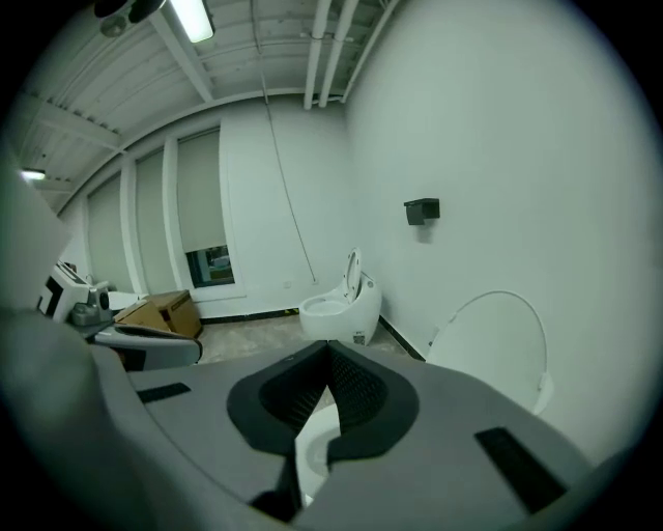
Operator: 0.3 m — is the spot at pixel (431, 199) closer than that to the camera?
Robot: no
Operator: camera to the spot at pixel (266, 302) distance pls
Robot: roughly 1.84 m
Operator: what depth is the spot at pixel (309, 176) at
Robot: roughly 1.69 m
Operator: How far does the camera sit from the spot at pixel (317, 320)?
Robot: roughly 1.11 m
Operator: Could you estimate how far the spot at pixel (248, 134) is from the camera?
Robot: roughly 1.47 m
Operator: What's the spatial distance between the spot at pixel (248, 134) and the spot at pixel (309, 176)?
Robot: roughly 0.99 m
